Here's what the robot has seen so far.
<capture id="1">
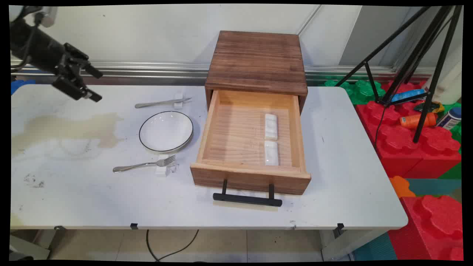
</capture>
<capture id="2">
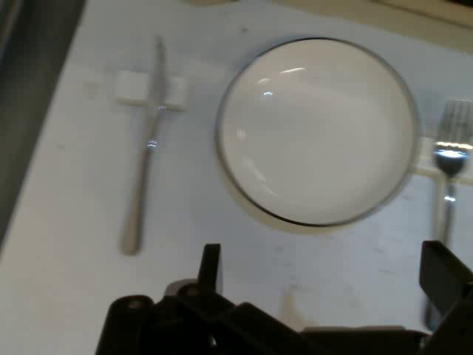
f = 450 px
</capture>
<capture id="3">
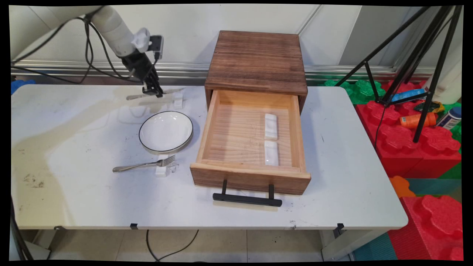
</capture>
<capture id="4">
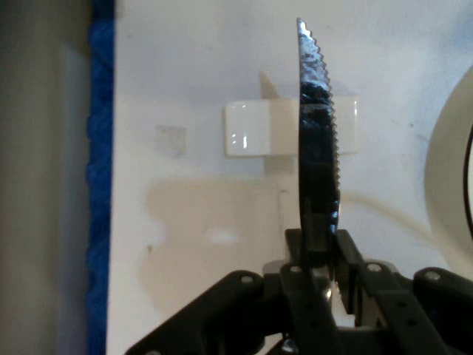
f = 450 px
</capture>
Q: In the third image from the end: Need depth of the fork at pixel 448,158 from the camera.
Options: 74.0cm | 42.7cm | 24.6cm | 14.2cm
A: 42.7cm
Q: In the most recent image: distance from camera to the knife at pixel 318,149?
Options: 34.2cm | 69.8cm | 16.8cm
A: 16.8cm
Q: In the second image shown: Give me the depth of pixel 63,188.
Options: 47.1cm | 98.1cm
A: 47.1cm
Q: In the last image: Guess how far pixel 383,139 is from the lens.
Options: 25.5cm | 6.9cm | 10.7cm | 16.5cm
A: 25.5cm
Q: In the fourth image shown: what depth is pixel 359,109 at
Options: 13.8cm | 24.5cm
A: 24.5cm
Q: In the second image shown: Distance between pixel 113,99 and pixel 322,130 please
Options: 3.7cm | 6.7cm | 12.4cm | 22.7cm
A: 22.7cm
